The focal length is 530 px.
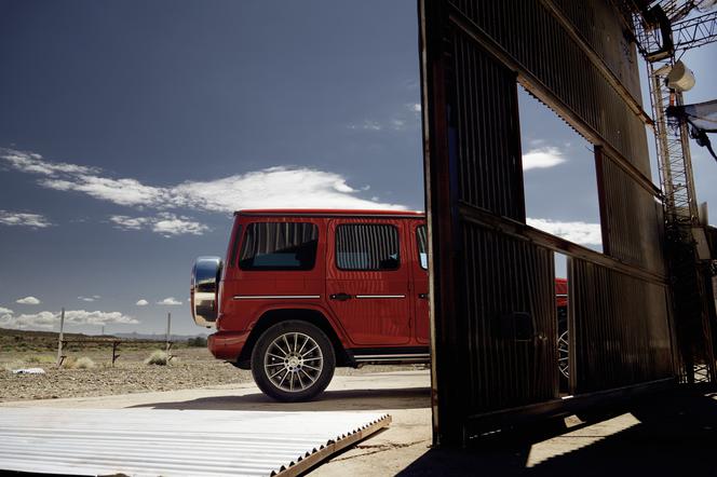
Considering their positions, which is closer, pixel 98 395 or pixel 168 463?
pixel 168 463

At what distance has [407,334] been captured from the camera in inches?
256

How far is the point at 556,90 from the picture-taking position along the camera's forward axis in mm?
6480

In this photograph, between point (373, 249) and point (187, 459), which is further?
point (373, 249)

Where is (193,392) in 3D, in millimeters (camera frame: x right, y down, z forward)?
(-2554, 2387, 8211)

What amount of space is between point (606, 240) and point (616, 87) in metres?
3.11

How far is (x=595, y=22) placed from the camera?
848cm

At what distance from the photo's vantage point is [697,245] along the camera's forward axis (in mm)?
10766

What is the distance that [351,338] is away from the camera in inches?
253

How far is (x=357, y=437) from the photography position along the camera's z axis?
364 centimetres

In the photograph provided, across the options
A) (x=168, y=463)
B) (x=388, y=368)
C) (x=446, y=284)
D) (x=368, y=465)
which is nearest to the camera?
(x=168, y=463)

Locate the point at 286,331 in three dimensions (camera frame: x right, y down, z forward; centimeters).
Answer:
(-85, 111, 630)

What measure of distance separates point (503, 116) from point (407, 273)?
7.63 ft

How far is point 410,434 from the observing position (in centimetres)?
406

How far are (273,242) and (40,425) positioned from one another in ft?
11.0

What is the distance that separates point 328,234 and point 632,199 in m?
5.40

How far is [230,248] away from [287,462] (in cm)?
412

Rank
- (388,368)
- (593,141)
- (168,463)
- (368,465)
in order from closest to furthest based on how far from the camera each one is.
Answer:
1. (168,463)
2. (368,465)
3. (593,141)
4. (388,368)

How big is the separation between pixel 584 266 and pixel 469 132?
285 centimetres

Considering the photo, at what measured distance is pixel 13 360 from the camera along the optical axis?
21.0 metres

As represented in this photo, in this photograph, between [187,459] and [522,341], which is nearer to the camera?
[187,459]

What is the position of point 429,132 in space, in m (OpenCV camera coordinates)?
(0.54, -0.81, 4.05)

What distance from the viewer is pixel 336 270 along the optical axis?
6504 millimetres
